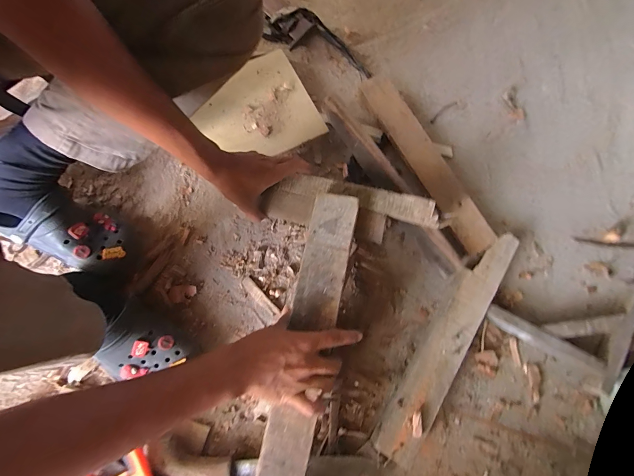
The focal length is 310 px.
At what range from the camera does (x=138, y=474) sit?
16.93 inches

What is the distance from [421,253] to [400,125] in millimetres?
233

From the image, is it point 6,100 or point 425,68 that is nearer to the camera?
point 6,100

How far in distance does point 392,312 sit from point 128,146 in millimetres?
493

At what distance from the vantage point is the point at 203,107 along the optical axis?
1.914ft

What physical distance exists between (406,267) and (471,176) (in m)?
0.219

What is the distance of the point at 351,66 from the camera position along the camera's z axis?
2.092 ft

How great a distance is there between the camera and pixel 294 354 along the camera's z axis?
359 mm

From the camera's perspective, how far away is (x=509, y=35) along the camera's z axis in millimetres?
653

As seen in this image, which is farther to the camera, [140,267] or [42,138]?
[140,267]

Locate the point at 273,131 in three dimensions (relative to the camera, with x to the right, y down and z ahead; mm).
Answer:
(-81, -198, 582)

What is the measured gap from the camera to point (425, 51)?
64.6 cm

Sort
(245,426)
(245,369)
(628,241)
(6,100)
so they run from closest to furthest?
(245,369) < (6,100) < (245,426) < (628,241)

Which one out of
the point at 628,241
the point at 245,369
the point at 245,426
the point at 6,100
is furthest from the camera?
the point at 628,241

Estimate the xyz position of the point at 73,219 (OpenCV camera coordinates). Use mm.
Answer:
(-374, -28, 479)

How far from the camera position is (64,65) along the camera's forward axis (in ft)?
1.036

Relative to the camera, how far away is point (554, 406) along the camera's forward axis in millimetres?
507

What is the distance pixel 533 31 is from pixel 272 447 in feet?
2.993

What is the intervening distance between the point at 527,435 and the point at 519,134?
534 millimetres

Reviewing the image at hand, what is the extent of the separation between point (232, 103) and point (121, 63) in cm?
26.7

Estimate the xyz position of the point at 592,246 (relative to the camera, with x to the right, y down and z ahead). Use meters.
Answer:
(0.499, 0.016, 0.564)

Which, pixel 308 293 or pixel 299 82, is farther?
pixel 299 82

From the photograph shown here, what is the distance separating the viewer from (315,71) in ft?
2.099
